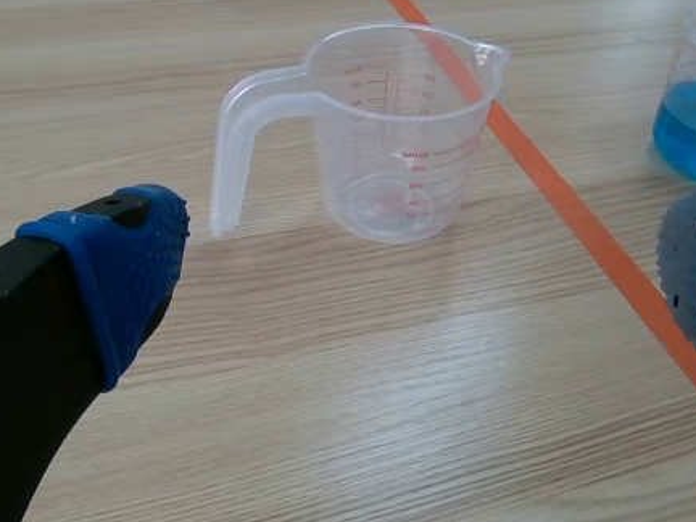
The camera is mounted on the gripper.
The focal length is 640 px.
What's the distance from my viewpoint to the surface at [342, 55]?
31.7 centimetres
Estimate how far from the lens the surface at [659, 401] is.
26.8 centimetres
Compute the norm of the vector from the surface at [198, 302] to the surface at [132, 99].
19.4 centimetres
